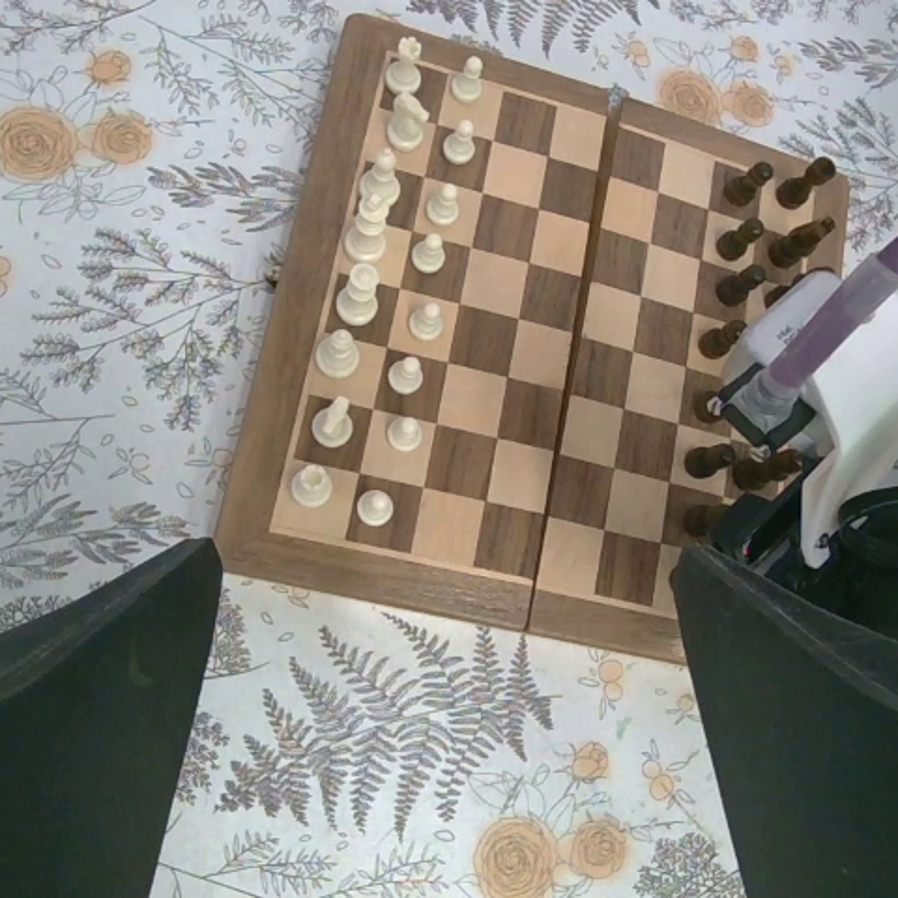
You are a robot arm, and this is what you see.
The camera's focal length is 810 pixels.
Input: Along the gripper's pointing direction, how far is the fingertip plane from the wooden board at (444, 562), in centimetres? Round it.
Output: 12
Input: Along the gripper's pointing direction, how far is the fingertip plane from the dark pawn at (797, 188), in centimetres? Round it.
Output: 31
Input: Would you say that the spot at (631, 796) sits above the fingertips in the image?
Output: no
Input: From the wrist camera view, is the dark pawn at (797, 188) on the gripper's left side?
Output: no
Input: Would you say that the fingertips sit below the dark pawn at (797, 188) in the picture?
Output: yes
